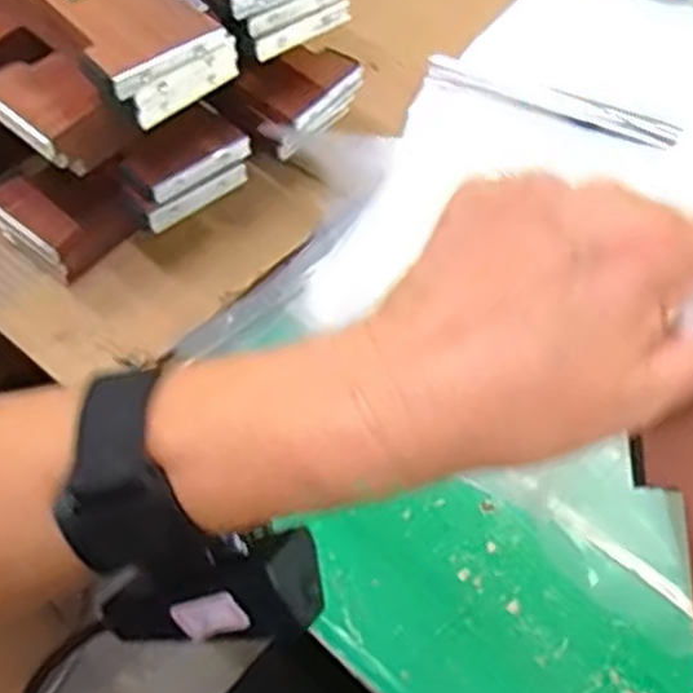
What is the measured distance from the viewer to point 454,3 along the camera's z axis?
856 mm

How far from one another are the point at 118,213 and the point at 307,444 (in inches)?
18.22

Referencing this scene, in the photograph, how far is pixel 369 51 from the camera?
799 mm

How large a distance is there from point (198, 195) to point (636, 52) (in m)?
0.425

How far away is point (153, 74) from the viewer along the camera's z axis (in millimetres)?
540

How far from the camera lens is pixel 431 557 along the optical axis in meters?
0.531

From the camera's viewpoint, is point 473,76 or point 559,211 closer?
point 559,211

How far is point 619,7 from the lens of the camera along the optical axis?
823 millimetres

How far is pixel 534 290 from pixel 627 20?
664mm

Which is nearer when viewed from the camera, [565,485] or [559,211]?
[559,211]

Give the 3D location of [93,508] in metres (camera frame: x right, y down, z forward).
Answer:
(-0.073, 0.047, 0.260)

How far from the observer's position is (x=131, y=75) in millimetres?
529

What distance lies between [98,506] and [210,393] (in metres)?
0.045

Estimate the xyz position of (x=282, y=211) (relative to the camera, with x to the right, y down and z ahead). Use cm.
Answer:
(-5.0, -10.6, 69.6)

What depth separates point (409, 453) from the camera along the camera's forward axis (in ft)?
0.818

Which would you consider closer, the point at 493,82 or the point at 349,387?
the point at 349,387

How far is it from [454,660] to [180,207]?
34.5 centimetres

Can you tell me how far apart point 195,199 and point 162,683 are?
691mm

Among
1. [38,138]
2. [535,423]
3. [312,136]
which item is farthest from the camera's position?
[312,136]

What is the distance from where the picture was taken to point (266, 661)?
2.247 ft

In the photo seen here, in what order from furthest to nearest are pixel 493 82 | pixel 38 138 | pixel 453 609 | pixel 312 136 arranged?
pixel 493 82 > pixel 312 136 > pixel 38 138 > pixel 453 609

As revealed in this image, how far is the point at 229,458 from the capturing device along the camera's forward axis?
25.2 cm

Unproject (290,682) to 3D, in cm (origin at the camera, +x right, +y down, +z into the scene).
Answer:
(-4.1, 25.0, 67.2)
